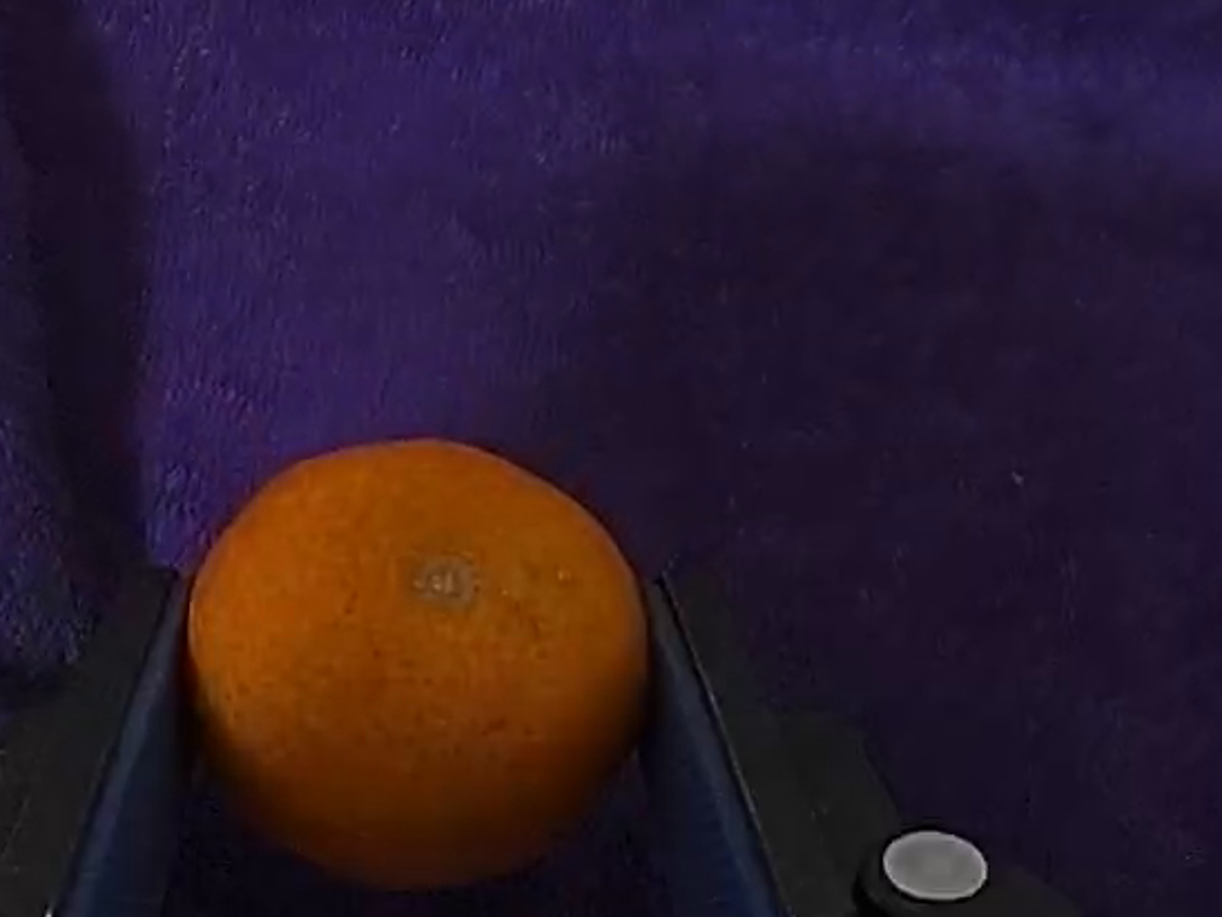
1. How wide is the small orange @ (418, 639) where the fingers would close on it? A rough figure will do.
4 cm
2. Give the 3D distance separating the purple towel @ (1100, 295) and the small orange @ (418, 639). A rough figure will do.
13 cm
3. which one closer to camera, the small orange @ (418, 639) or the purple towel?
The small orange
